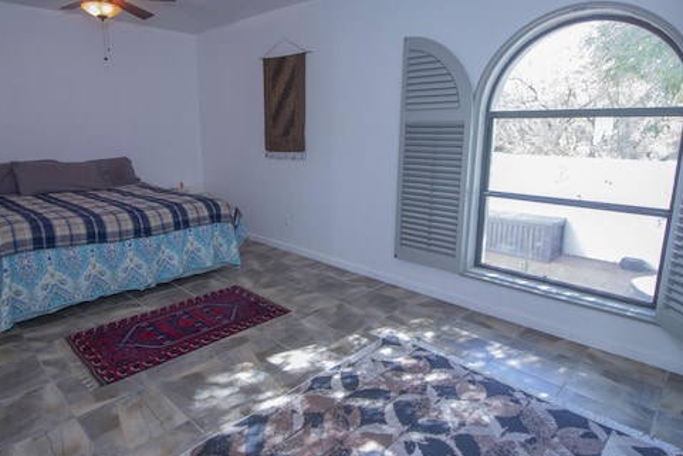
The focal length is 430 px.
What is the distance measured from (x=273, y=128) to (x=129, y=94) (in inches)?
75.1

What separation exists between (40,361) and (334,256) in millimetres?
2668

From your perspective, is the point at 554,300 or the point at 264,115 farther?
the point at 264,115

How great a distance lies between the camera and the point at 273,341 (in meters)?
2.86

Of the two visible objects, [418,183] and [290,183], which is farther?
[290,183]

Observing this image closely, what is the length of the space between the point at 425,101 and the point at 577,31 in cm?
104

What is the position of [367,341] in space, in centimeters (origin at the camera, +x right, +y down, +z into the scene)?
(16, 75, 294)

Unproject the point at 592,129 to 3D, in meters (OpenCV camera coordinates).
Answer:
(1.62, -0.65, 2.97)

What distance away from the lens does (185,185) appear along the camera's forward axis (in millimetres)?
5652

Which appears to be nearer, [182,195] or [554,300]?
[554,300]

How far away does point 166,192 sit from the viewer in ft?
13.8

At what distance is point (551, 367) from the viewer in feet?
9.00

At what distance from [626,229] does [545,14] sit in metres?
1.46

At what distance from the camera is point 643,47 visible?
2725 millimetres

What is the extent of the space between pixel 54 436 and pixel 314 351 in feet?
4.76

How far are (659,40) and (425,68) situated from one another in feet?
4.58

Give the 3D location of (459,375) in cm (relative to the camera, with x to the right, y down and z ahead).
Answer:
(66, 84, 260)

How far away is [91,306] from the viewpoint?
10.6 ft

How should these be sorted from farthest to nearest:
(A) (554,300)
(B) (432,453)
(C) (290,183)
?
(C) (290,183), (A) (554,300), (B) (432,453)

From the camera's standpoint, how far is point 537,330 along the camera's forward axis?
3.21m

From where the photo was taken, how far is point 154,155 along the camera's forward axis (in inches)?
207

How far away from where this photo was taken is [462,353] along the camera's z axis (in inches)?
113

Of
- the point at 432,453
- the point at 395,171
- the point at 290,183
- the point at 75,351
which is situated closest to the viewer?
the point at 432,453
